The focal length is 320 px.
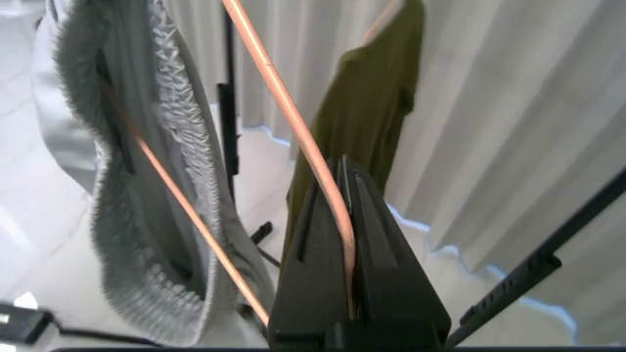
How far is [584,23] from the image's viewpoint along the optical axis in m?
0.768

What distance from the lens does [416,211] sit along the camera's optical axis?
1457 millimetres

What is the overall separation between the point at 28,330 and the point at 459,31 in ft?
5.422

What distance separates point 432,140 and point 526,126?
0.320 meters

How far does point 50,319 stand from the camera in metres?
1.028

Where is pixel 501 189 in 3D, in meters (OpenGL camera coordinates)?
(0.691, -0.051, -1.118)

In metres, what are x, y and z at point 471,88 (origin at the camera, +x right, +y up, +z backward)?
(0.534, 0.284, -1.023)

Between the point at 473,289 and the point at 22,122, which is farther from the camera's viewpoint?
the point at 22,122

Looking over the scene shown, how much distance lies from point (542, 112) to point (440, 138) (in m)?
0.330

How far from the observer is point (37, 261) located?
1.163 metres

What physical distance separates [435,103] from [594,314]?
1.000 meters

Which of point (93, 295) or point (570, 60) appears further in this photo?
point (93, 295)

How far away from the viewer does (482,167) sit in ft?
3.634

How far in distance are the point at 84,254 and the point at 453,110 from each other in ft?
4.845

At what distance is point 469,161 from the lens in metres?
1.143

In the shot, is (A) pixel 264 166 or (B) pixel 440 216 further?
(A) pixel 264 166

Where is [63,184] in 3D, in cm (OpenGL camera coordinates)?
(-113.6, -4.3, -144.1)

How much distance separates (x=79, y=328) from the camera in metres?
1.020

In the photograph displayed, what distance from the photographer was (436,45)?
1052 millimetres

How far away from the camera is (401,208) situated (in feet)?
4.947

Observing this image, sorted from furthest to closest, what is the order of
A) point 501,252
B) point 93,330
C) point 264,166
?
point 264,166 → point 501,252 → point 93,330

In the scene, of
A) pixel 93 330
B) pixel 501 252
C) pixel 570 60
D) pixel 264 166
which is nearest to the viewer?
pixel 570 60

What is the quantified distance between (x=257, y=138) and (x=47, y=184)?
1032mm
